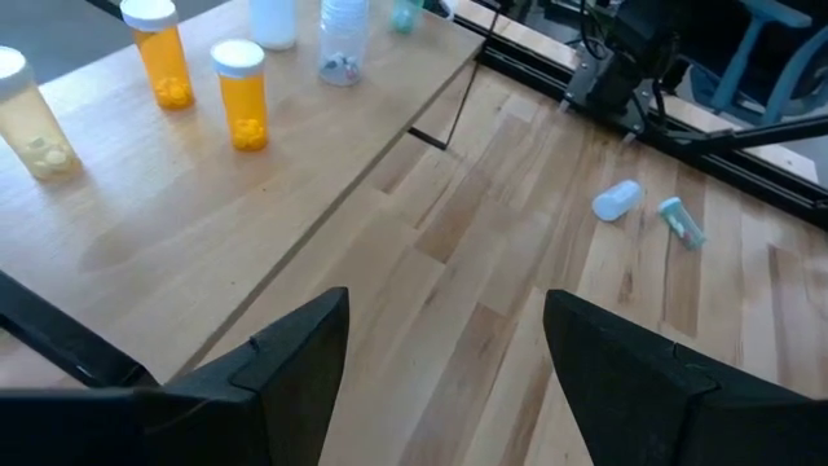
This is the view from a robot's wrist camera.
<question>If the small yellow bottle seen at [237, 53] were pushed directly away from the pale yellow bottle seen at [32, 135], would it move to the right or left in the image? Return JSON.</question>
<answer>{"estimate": "right"}</answer>
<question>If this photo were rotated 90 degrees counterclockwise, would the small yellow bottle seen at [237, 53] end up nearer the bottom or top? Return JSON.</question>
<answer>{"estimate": "bottom"}</answer>
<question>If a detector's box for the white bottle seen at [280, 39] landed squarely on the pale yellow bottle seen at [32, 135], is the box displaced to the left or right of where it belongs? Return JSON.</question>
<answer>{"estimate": "left"}</answer>
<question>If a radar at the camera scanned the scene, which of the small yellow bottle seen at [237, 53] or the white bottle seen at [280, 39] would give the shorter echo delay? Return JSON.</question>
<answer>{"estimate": "the small yellow bottle"}</answer>
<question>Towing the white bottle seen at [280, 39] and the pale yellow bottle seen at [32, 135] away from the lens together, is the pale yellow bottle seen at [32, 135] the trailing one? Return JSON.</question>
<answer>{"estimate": "yes"}</answer>
